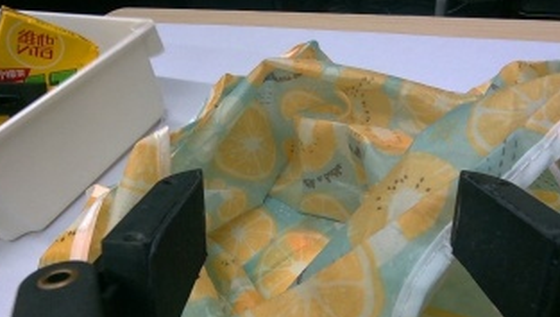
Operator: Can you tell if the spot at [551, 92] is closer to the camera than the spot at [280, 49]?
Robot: Yes
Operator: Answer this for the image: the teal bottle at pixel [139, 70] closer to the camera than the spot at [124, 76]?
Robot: Can't see any teal bottle
